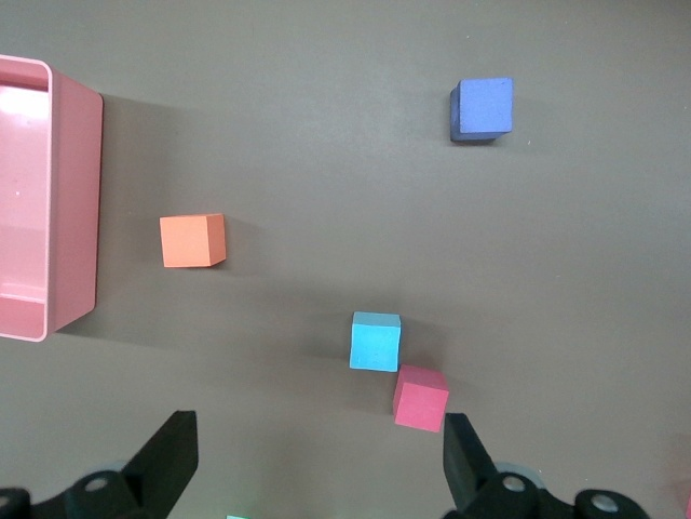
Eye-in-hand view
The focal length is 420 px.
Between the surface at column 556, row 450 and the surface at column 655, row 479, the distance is 5.8 inches.
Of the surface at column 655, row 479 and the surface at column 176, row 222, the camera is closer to the surface at column 176, row 222.
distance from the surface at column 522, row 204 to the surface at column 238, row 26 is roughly 16.9 inches
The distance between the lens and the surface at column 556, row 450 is 23.5 inches.
